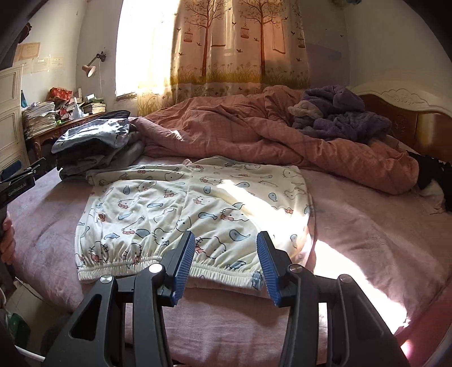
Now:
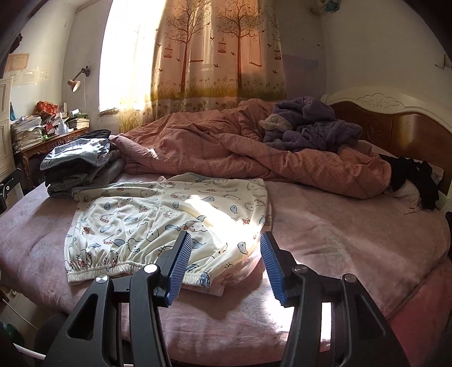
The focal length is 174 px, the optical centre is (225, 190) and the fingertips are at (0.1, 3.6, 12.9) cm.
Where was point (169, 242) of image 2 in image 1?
[206, 233]
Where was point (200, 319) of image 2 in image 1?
[247, 327]
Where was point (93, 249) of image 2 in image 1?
[110, 241]
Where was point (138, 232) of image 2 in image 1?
[165, 221]
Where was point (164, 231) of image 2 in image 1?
[198, 220]
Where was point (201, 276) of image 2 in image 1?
[253, 276]
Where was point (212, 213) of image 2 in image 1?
[250, 200]
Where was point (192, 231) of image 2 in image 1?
[230, 221]
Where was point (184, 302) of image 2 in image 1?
[227, 307]
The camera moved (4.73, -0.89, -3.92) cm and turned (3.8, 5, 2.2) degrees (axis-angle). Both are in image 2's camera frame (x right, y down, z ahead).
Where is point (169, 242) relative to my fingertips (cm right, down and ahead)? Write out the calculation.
In image 1: (206, 233)
Lens distortion: too large to triangulate
Depth by eye: about 26.4 cm
Right of the camera: about -9.2 cm
Down from the camera: about 8.4 cm
From the fingertips = (right, down, depth) - fingertips = (-9.2, 8.4, 26.4) - (0.1, 3.6, 12.9) = (-9.3, 4.8, 13.5) cm
Between the fingers? no
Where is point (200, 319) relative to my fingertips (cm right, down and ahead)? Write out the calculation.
In image 1: (247, 327)
Lens distortion: too large to triangulate
Depth by eye: about 17.0 cm
Right of the camera: about -3.1 cm
Down from the camera: about 15.9 cm
From the fingertips = (right, down, depth) - fingertips = (-3.1, 15.9, 17.0) - (0.1, 3.6, 12.9) = (-3.2, 12.3, 4.1) cm
Between the fingers? no
